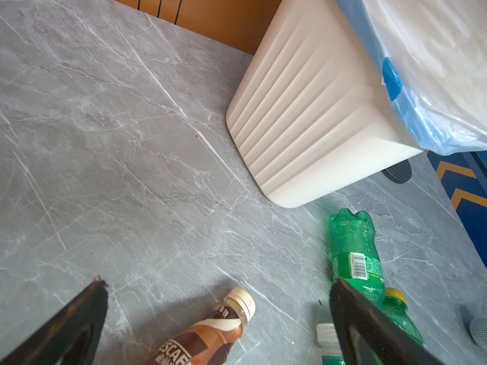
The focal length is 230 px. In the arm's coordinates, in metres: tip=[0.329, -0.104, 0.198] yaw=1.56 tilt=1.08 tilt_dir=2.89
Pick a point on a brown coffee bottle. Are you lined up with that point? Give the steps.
Brown coffee bottle: at (205, 338)
Spot straight below the gripper: (144, 309)
Error right in the picture ≈ 0.051 m
Error up in the picture ≈ -0.023 m
Picture right, in the arm's axes = (cos(yaw), sin(yaw)) = (cos(1.56), sin(1.56)) = (0.011, 1.000)
Picture up, in the arm's axes = (-sin(yaw), cos(yaw)) = (-1.000, 0.011)
Move = error right × picture right + error up × picture up = 0.051 × (0.011, 1.000) + (-0.023) × (-1.000, 0.011) = (0.024, 0.051) m
Goal = tip + move = (0.329, -0.104) + (0.024, 0.051) = (0.353, -0.053) m
Length of the move = √(0.024² + 0.051²) = 0.056 m
Lined up (within 0.02 m)? 0.056 ≥ 0.02, so no
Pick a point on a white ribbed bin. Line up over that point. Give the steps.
White ribbed bin: at (309, 112)
Spot straight below the gripper: (144, 309)
Error right in the picture ≈ 0.122 m
Error up in the picture ≈ 0.163 m
Picture right, in the arm's axes = (cos(yaw), sin(yaw)) = (cos(1.56), sin(1.56)) = (0.011, 1.000)
Picture up, in the arm's axes = (-sin(yaw), cos(yaw)) = (-1.000, 0.011)
Move = error right × picture right + error up × picture up = 0.122 × (0.011, 1.000) + 0.163 × (-1.000, 0.011) = (-0.162, 0.124) m
Goal = tip + move = (0.329, -0.104) + (-0.162, 0.124) = (0.167, 0.020) m
Length of the move = √((-0.162)² + 0.124²) = 0.204 m
Lined up to begin with (within 0.02 m)? 0.204 ≥ 0.02, so no
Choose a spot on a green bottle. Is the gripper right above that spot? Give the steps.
Green bottle: at (351, 244)
Spot straight below the gripper: (144, 309)
Error right in the picture ≈ 0.265 m
Error up in the picture ≈ 0.070 m
Picture right, in the arm's axes = (cos(yaw), sin(yaw)) = (cos(1.56), sin(1.56)) = (0.011, 1.000)
Picture up, in the arm's axes = (-sin(yaw), cos(yaw)) = (-1.000, 0.011)
Move = error right × picture right + error up × picture up = 0.265 × (0.011, 1.000) + 0.070 × (-1.000, 0.011) = (-0.067, 0.266) m
Goal = tip + move = (0.329, -0.104) + (-0.067, 0.266) = (0.262, 0.162) m
Length of the move = √((-0.067)² + 0.266²) = 0.274 m
Lined up (within 0.02 m)? 0.274 ≥ 0.02, so no
